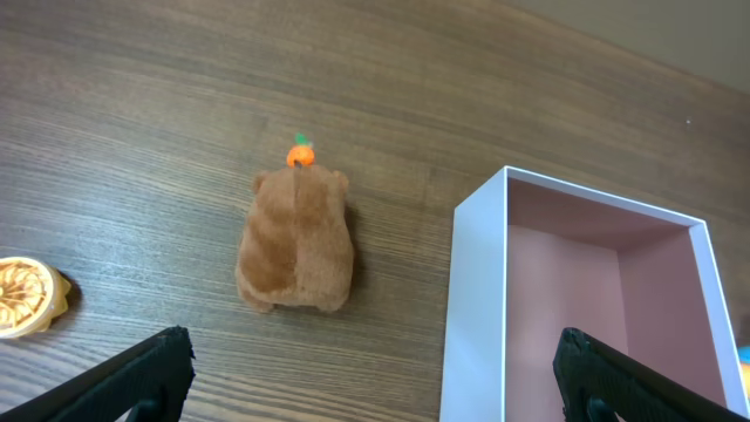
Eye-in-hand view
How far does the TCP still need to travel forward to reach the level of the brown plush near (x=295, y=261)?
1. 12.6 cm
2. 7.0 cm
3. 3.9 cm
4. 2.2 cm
1.
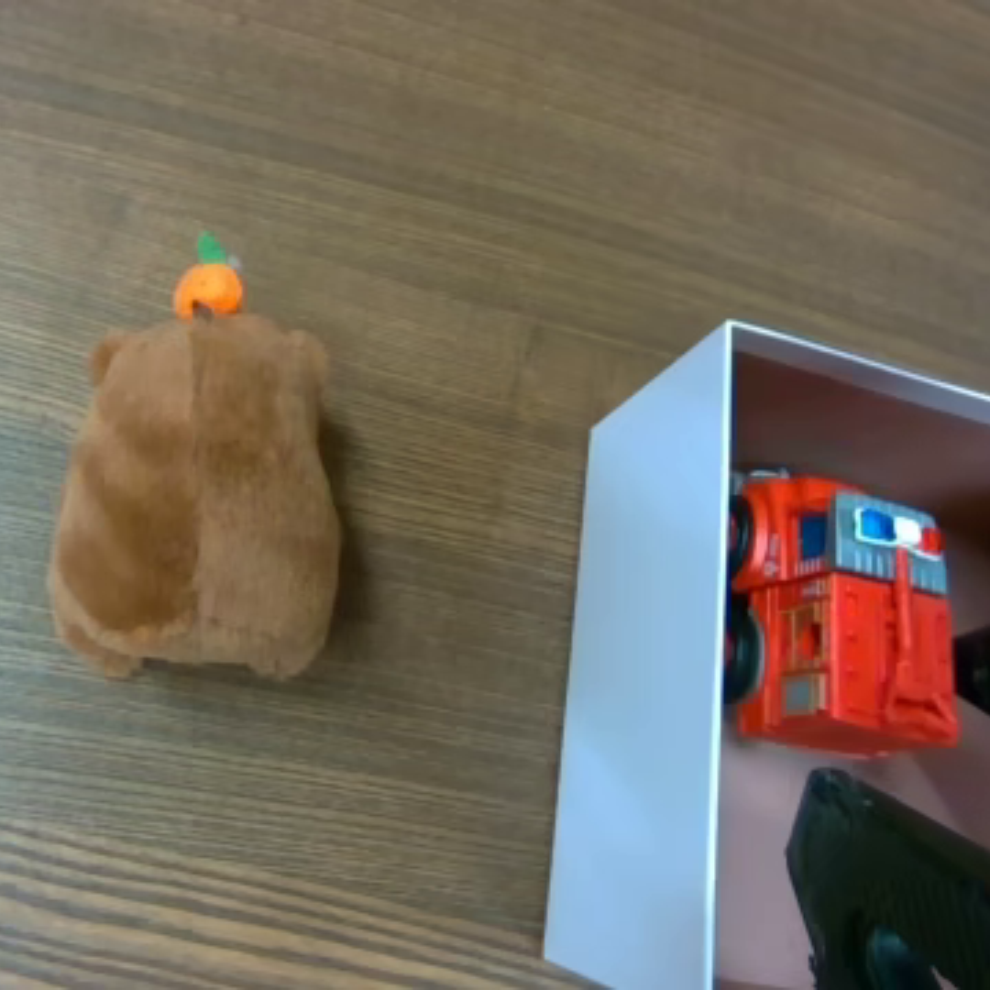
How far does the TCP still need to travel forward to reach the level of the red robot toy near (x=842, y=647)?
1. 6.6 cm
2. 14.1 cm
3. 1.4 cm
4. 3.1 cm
2.
